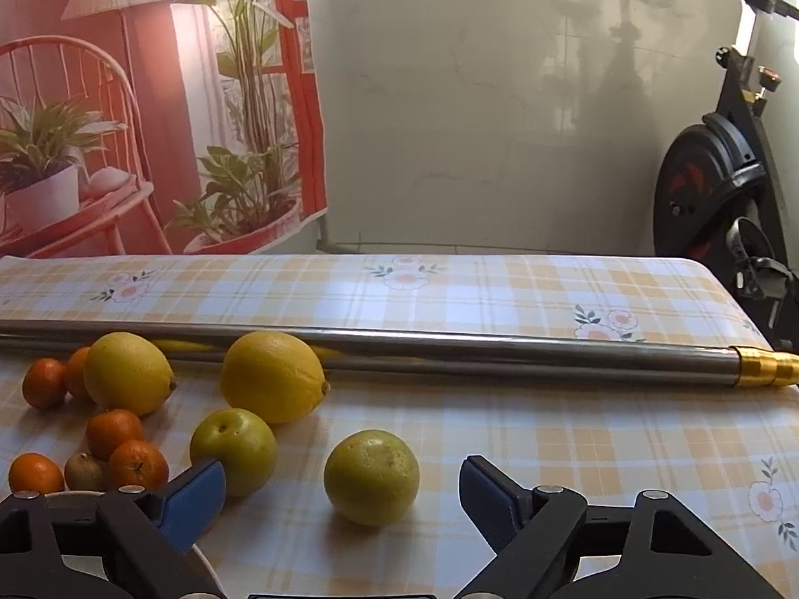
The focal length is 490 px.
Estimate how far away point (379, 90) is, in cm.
115.9
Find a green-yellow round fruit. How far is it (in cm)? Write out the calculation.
Location: (236, 437)
Edges: (204, 419), (268, 479)
Apparent size = sqrt((268 - 204)^2 + (479 - 419)^2) = 88 px
Actual size ≈ 4.5 cm
Distance = focal length * actual size / apparent size = 490 * 4.5 / 88 = 25.1 cm
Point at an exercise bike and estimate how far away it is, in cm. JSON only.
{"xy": [717, 207], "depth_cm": 74.6}
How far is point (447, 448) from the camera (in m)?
0.268
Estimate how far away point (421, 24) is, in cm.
103.5
